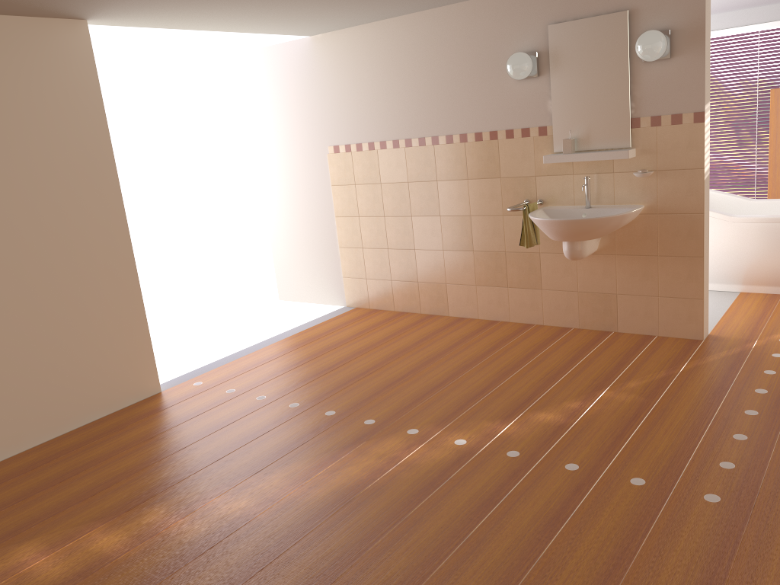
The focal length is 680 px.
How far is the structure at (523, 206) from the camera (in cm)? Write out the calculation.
Edges: (506, 209), (542, 200)
True span ≈ 25.0 cm
Apparent span = sqrt((542 - 506)^2 + (209 - 200)^2) = 37 px
Depth = focal length * true span / apparent span = 680 * 25.0 / 37 = 459.5 cm
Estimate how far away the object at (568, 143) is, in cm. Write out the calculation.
Edges: (569, 131), (569, 153)
True span ≈ 14.6 cm
Apparent span = 153 - 131 = 22 px
Depth = focal length * true span / apparent span = 680 * 14.6 / 22 = 451.3 cm
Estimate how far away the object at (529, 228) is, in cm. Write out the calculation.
Edges: (528, 203), (529, 247)
True span ≈ 29.9 cm
Apparent span = sqrt((529 - 528)^2 + (247 - 203)^2) = 44 px
Depth = focal length * true span / apparent span = 680 * 29.9 / 44 = 462.1 cm
